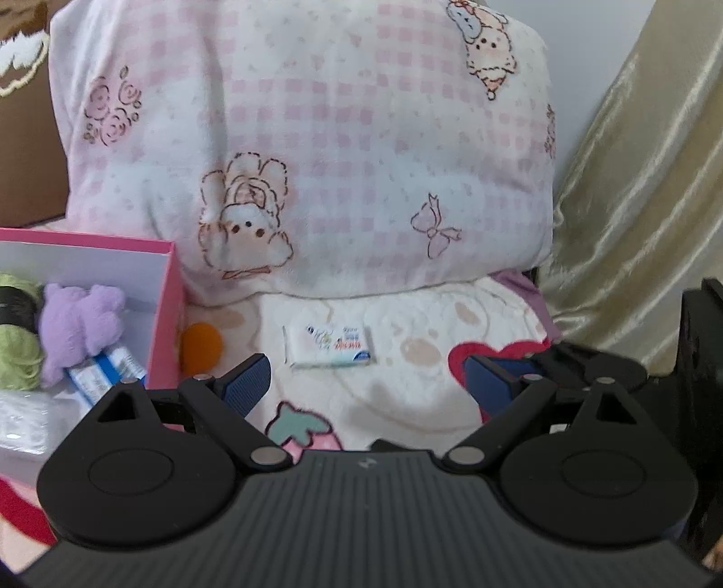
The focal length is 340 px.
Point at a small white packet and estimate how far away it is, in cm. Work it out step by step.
Pixel: (330, 346)
Edges: (285, 346), (368, 343)
Apparent size = sqrt((368 - 285)^2 + (346 - 343)^2) = 83 px
True size ≈ 8.2 cm
Distance = focal length * true size / apparent size = 340 * 8.2 / 83 = 33.6 cm
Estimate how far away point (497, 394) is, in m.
0.107
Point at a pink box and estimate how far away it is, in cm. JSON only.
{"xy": [165, 326], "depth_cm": 21.2}
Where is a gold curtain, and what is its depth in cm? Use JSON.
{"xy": [633, 203], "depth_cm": 56.2}
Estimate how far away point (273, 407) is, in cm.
28.3
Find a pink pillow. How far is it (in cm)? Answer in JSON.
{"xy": [316, 149], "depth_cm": 31.4}
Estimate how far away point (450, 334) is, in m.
0.398
